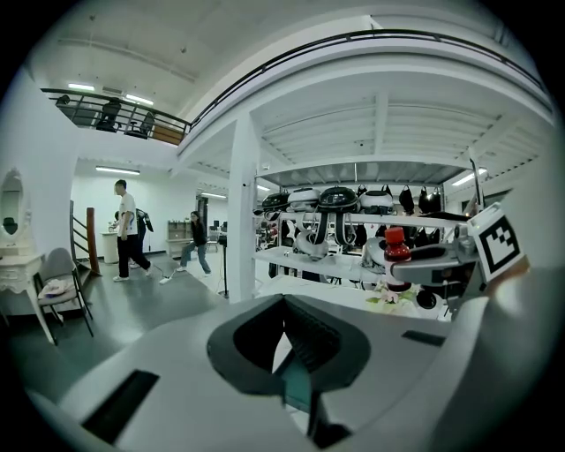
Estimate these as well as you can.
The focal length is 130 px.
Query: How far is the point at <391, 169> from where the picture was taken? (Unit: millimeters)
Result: 873 millimeters
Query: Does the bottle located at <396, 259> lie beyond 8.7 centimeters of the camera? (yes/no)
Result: yes
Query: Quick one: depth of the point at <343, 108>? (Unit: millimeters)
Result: 1320 millimeters
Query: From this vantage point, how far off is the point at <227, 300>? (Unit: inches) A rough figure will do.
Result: 65 inches
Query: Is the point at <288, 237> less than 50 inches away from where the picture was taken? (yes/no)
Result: no
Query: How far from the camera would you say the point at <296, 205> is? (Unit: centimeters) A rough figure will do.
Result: 108 centimeters
